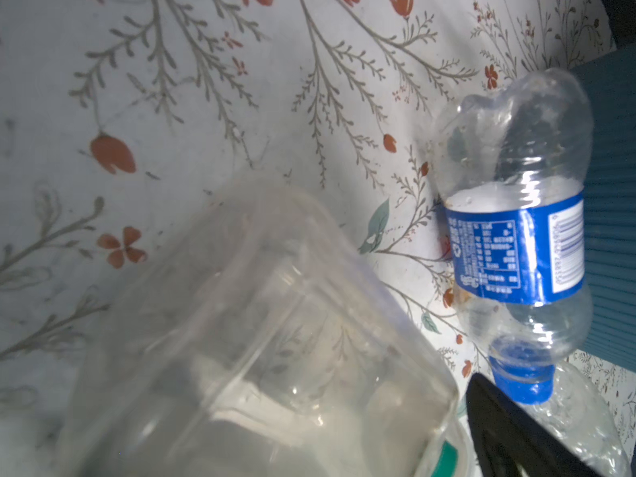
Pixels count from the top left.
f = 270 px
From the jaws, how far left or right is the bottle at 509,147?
Right by 2.8 inches.
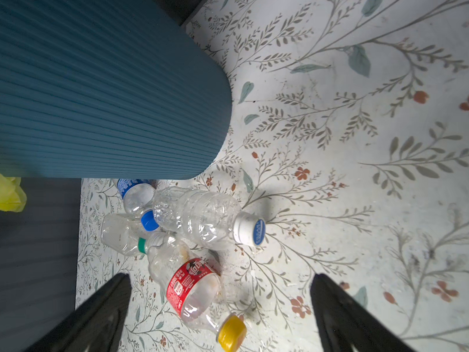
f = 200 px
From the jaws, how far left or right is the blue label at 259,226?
Right by 1.6 inches.
